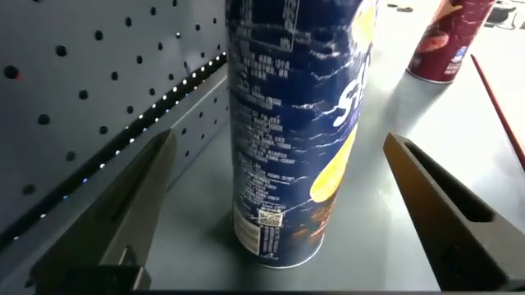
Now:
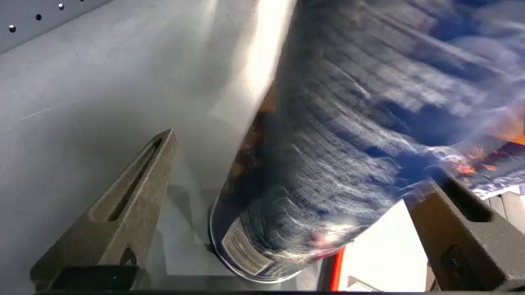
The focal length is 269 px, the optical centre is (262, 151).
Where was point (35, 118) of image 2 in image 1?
hidden
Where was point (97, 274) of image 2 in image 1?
on the gripper
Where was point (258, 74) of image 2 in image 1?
hidden
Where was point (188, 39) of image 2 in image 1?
hidden
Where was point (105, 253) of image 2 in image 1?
on the gripper
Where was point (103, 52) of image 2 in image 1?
hidden
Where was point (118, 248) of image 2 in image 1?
on the gripper
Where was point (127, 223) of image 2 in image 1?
on the gripper
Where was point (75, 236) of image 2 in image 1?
on the gripper
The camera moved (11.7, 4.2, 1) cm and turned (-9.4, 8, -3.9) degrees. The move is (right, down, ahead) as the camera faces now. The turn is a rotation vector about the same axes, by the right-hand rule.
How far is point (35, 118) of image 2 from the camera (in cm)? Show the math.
In image 1: hidden, so can't triangulate
Depth by eye: about 20.0 cm
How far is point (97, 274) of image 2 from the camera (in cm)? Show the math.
In image 1: it moves with the camera, so can't triangulate
Depth by eye: about 6.1 cm
